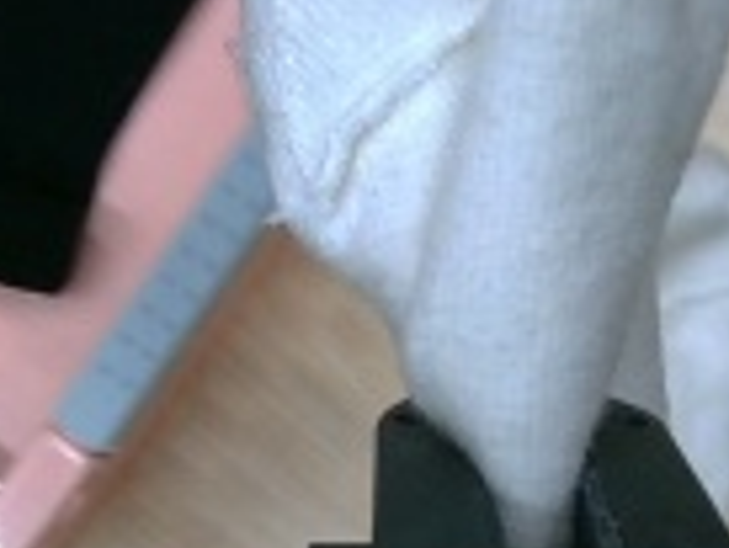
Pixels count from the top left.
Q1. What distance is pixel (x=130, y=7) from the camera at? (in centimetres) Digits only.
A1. 27.5

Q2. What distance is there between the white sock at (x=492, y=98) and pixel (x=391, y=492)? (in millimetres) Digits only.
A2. 31

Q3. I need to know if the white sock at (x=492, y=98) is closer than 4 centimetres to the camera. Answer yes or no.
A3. no

